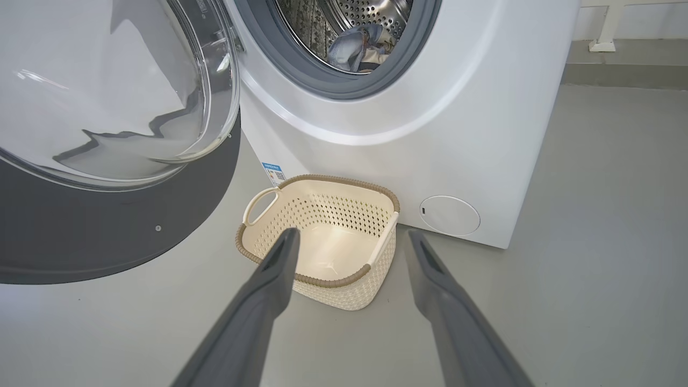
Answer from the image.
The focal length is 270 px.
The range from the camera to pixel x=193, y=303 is 56 centimetres.
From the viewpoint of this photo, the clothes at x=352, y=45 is 49 centimetres away.
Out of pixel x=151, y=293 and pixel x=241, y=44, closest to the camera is pixel x=241, y=44.
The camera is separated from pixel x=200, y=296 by 57 centimetres.
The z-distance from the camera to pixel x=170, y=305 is 57 centimetres.
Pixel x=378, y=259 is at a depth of 39 centimetres.
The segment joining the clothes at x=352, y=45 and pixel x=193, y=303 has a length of 62 centimetres.
